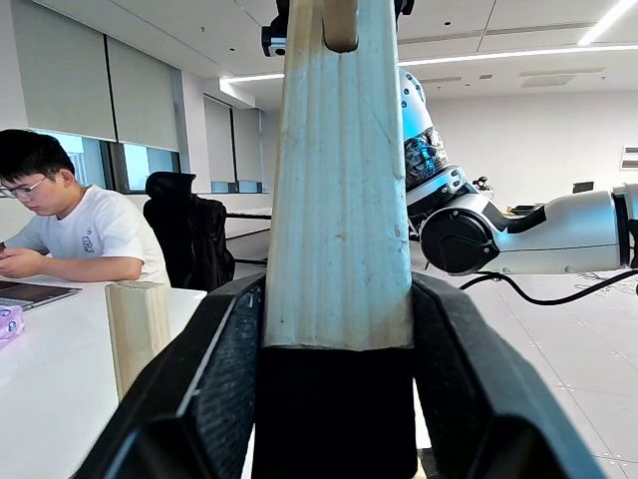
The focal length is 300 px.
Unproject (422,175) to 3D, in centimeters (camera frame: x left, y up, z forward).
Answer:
(-8.5, 7.8, 28.0)

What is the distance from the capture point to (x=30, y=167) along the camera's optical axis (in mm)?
905

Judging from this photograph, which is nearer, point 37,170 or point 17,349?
point 17,349

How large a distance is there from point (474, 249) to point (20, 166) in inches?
48.98

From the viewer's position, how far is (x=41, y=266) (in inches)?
35.90

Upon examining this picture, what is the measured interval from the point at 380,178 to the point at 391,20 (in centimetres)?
5.5

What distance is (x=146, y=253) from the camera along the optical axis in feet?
3.47

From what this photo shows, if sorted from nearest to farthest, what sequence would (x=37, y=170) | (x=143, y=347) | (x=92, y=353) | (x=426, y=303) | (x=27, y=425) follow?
(x=426, y=303) < (x=143, y=347) < (x=27, y=425) < (x=92, y=353) < (x=37, y=170)

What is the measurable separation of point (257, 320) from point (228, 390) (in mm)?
19

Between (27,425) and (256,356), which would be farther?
(27,425)

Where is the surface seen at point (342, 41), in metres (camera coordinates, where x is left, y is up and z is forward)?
(-0.004, 0.069, 0.096)

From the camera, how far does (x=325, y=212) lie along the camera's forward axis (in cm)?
8.5

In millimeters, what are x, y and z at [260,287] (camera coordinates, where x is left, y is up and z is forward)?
(19, -8, 82)

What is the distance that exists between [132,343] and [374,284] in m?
0.20

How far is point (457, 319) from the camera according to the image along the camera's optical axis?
62 millimetres

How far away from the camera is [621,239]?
0.804ft

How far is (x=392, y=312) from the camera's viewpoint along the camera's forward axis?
0.08m

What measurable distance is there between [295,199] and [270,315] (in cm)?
3.3

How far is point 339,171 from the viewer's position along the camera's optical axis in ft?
0.29

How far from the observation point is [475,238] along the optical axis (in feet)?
0.95

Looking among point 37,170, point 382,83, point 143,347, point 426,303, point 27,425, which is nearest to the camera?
point 426,303

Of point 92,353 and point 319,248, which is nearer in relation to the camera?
point 319,248
